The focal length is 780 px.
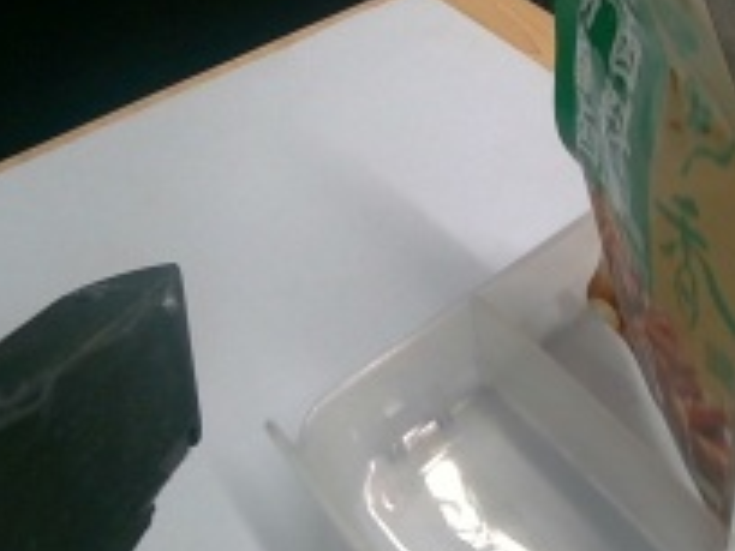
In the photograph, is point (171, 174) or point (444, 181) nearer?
point (444, 181)

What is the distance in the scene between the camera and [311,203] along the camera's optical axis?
17.68 inches

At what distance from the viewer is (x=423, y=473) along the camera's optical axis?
0.327 m

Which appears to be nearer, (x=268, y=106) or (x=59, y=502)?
(x=59, y=502)

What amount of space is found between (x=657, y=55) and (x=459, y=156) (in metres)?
0.279

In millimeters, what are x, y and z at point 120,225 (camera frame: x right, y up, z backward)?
(-134, 29, -464)

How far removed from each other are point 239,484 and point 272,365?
0.059 meters

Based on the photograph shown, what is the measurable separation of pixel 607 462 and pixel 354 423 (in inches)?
3.85

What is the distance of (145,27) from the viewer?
1327 millimetres

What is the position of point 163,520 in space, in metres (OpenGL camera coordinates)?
(-0.080, -0.100, -0.341)

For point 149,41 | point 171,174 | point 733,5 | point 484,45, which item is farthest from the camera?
point 733,5

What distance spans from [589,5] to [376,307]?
20.3 cm

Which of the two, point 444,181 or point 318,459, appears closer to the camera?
point 318,459

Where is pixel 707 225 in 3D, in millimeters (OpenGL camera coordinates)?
(81, 12, -177)

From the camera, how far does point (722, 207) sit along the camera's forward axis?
16.6 cm

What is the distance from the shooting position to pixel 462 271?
0.398 metres

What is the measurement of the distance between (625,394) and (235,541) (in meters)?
0.171

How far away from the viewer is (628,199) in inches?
8.99

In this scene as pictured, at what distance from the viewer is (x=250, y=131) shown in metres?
0.501

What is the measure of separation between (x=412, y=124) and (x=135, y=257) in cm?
17.4

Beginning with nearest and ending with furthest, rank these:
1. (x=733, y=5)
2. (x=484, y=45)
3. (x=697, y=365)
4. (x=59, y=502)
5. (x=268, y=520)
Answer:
(x=59, y=502), (x=697, y=365), (x=268, y=520), (x=484, y=45), (x=733, y=5)

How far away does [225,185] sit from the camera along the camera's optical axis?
472mm

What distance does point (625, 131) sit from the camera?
217mm
